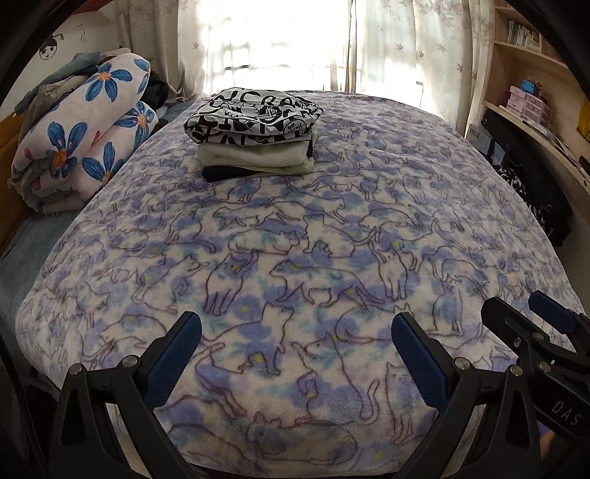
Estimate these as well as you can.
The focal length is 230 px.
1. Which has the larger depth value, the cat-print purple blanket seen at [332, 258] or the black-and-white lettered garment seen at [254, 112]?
The black-and-white lettered garment
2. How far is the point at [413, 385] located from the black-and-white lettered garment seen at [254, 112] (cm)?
60.7 centimeters
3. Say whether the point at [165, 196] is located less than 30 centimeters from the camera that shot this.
No
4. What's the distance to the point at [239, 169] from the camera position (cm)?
51.5 centimeters
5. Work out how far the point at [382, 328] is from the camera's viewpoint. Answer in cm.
26.6 centimeters
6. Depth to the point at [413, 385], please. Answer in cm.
20.3 centimeters
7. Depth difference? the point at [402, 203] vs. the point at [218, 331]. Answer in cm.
18.6 centimeters
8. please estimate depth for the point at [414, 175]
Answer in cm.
52.9 centimeters
